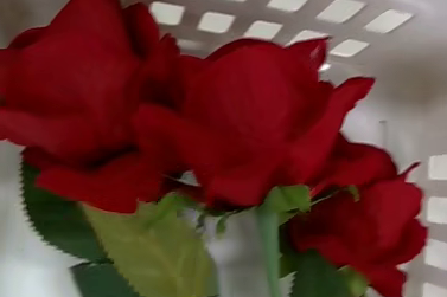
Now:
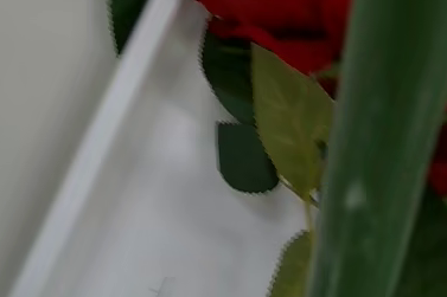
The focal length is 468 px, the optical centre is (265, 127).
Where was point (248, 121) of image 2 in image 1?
[102, 259]
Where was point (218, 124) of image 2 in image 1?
[73, 270]
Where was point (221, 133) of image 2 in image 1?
[77, 280]
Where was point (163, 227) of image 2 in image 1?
out of view
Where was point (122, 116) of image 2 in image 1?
out of view
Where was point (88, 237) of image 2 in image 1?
out of view
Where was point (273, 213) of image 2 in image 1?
out of view
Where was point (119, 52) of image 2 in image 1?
out of view
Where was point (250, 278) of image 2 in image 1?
out of view
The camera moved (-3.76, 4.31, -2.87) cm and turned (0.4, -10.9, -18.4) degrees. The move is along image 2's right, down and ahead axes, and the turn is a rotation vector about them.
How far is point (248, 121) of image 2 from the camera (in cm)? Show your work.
Match in image 1: (102, 259)
Lens distortion: small
With the camera's turn undone = (102, 259) rotated by (-0.4, 10.9, 18.4) degrees = (164, 214)
Parallax in y = 214 - 121 = 93 px
Pixels from centre = 214 - 127 = 87 px
Depth = (focal length * move down - pixels from centre * move ahead) / parallax = (468 * 4.31 - 87 * (-2.87)) / 93 = (2017.08 - (-249.69)) / 93 = 2266.77 / 93 = 24.4 cm
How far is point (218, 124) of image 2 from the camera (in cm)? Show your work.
Match in image 1: (73, 270)
Lens distortion: small
With the camera's turn undone = (73, 270) rotated by (-0.4, 10.9, 18.4) degrees = (136, 214)
Parallax in y = 214 - 124 = 90 px
Pixels from centre = 214 - 127 = 87 px
Depth = (focal length * move down - pixels from centre * move ahead) / parallax = (468 * 4.31 - 87 * (-2.87)) / 90 = (2017.08 - (-249.69)) / 90 = 2266.77 / 90 = 25.2 cm
